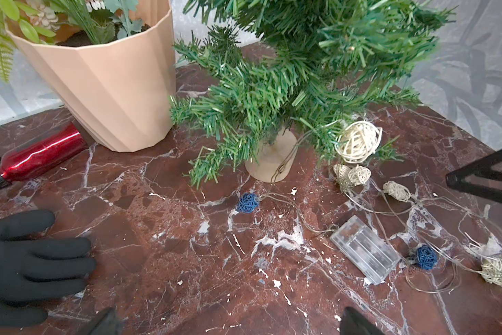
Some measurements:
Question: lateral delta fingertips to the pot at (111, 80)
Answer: 14.1 centimetres to the left

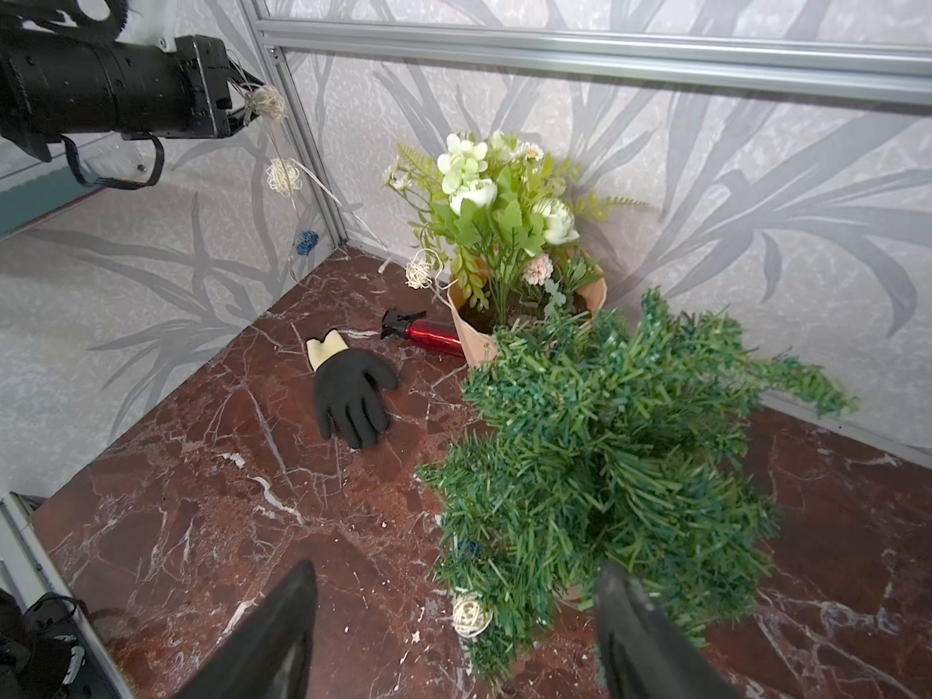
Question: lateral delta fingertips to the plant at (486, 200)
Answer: 3.2 centimetres to the right

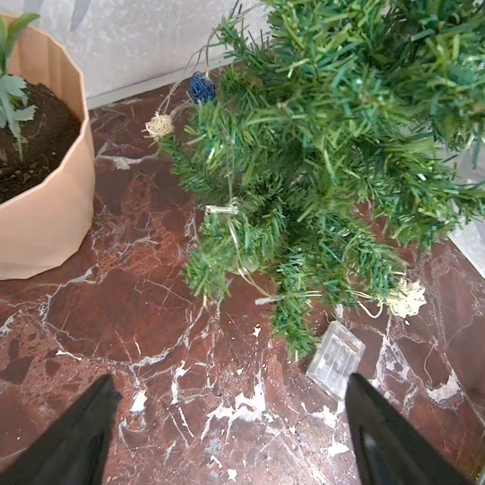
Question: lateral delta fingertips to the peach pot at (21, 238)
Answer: 16.5 centimetres to the left

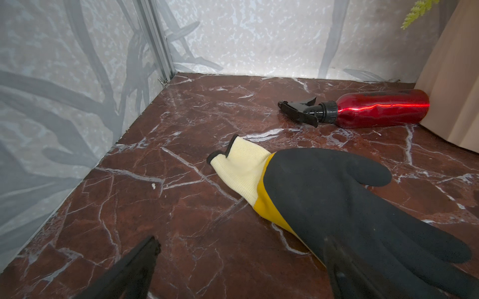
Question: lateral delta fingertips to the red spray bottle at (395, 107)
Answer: 21.7 centimetres to the right

